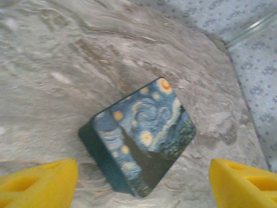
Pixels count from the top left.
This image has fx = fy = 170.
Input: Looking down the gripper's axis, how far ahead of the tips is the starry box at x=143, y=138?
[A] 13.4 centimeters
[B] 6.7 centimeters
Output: [A] 13.4 centimeters
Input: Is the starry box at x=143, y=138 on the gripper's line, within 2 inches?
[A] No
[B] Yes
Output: [A] No
